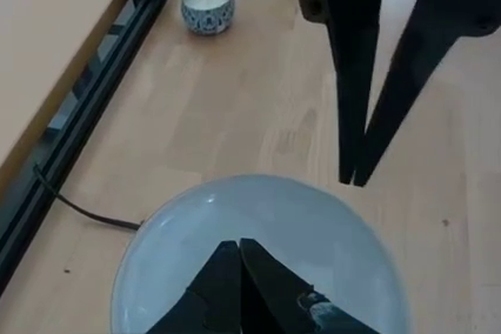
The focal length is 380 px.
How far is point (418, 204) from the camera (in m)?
0.306
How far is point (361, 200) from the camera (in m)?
0.317
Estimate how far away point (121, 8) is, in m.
0.465
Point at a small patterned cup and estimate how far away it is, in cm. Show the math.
Pixel: (208, 11)
Edges: (182, 10), (232, 17)
Size in pixels = √((232 - 182)² + (17 - 10)²) = 50 px
Real size ≈ 6.0 cm
Depth = focal length × real size / size in pixels = 380 × 6.0 / 50 = 45.6 cm
